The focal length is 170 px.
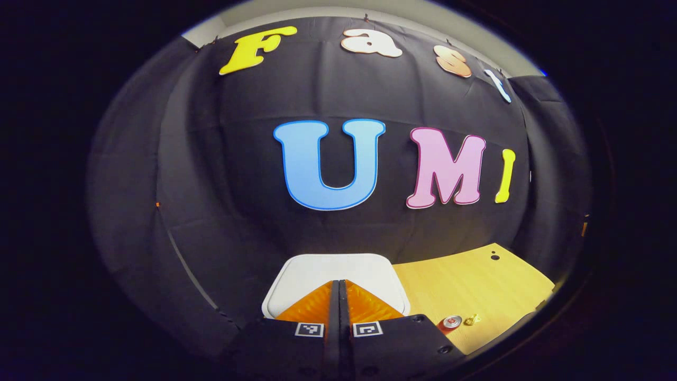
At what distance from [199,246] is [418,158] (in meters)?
0.861

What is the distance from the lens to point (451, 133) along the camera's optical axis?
18.41 inches

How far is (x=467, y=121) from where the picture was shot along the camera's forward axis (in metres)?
0.444

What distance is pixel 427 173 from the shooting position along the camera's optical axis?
520mm

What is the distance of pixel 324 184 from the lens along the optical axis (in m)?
0.535

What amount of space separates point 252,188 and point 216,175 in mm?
150

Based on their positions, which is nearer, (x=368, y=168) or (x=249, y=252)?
(x=368, y=168)

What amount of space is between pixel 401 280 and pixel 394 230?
0.793ft

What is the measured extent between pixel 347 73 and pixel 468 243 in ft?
3.206

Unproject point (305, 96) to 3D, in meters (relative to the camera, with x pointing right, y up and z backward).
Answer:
(-0.103, 0.350, -0.440)

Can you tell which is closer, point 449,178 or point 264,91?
point 264,91

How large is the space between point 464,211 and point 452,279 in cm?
32.5

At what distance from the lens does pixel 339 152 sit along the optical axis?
50.6 centimetres

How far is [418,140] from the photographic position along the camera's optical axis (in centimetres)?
48.6

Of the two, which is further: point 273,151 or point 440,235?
point 440,235

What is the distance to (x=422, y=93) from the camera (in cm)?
43.0

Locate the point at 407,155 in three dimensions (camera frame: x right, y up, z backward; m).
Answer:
(0.226, 0.147, -0.509)

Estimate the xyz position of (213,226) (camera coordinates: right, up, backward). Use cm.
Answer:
(-46.6, -13.3, -49.9)

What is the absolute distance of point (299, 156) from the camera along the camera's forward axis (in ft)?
1.635

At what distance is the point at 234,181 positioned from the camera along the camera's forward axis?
0.513m

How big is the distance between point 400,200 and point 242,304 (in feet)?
3.018
